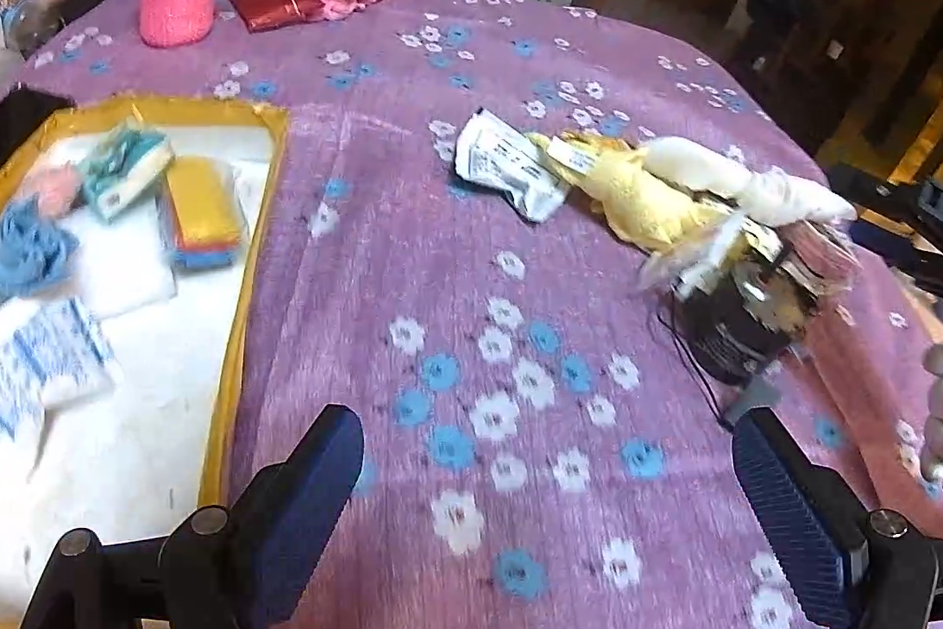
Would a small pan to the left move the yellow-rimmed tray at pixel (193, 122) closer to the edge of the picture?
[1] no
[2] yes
1

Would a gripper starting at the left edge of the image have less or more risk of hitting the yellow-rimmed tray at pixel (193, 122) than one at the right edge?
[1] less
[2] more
2

